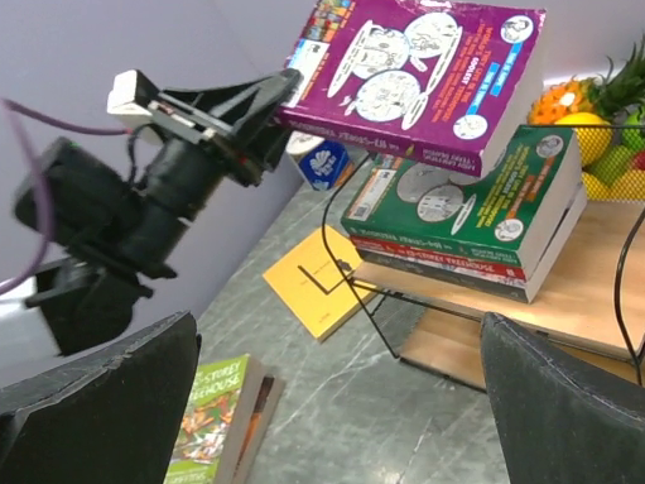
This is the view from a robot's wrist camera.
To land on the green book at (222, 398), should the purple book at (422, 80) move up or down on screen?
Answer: Down
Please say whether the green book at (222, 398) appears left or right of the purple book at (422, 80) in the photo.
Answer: Left
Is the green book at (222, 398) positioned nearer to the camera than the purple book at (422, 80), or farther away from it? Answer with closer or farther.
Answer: Farther
